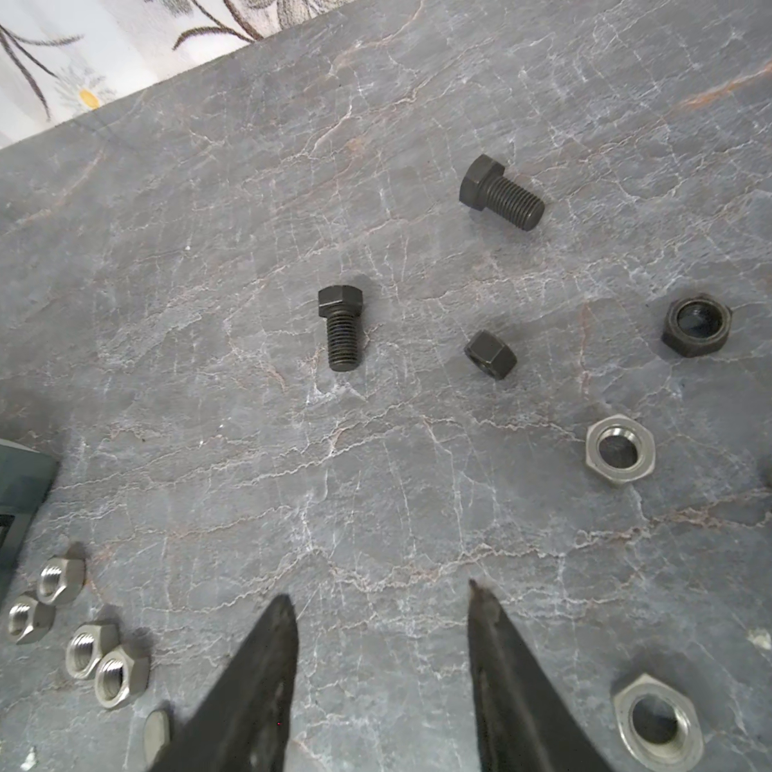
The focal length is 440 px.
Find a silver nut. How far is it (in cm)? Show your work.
Location: (657, 716)
Opposite edges: (621, 736), (696, 712)
Span in pixels = √((696 - 621)² + (736 - 712)²) = 79 px
Real span ≈ 2.4 cm
Depth = focal length · real span / span in pixels = 440 · 2.4 / 79 = 13.4 cm
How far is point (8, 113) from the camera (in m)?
0.522
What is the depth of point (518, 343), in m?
0.207
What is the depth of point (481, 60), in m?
0.274
